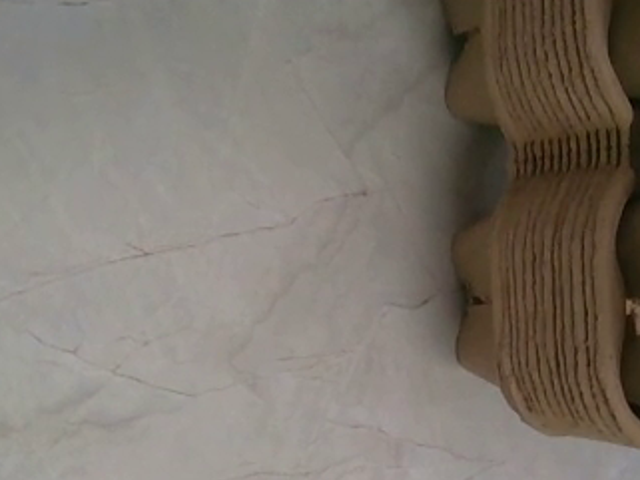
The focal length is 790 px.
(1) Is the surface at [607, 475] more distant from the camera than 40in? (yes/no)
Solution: no
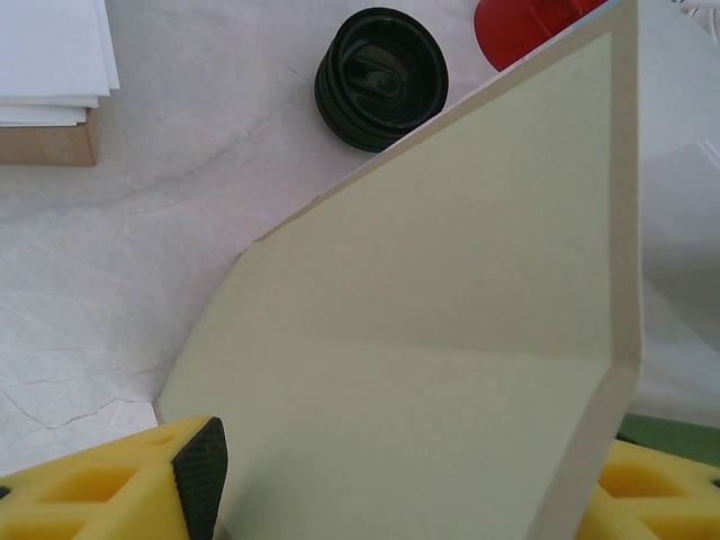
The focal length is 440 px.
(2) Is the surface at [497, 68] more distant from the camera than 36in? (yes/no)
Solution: no
